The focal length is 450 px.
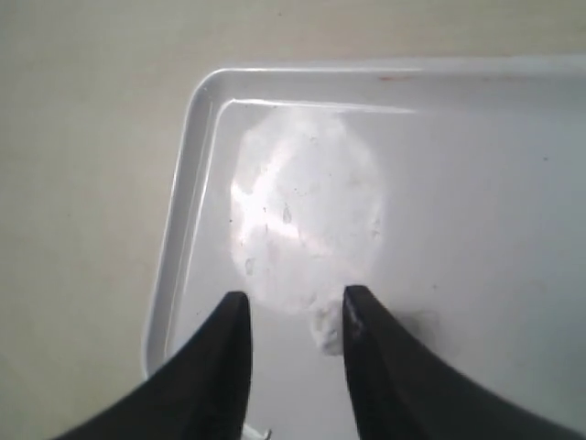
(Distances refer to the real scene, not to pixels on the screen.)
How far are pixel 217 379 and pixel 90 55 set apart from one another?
355mm

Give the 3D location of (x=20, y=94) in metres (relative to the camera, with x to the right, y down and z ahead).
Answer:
(-0.266, -0.104, 0.446)

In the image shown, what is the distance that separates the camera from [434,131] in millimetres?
178

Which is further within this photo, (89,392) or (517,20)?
(89,392)

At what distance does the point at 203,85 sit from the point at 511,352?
201 mm

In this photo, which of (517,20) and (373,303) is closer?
(373,303)

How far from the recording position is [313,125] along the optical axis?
0.216m

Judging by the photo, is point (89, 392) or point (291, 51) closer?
point (291, 51)

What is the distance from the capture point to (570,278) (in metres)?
0.147

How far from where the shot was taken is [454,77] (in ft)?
0.564

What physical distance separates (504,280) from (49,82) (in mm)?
404

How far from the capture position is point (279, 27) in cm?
23.8

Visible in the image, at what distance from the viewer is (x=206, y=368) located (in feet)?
0.265

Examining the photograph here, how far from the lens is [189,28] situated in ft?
0.936

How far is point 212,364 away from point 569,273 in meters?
0.124

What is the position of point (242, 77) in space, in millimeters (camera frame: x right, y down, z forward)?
(-27, -67, 244)

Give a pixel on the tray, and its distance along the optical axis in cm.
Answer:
(183, 229), 26.7 cm

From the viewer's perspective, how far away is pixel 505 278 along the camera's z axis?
15.9 centimetres
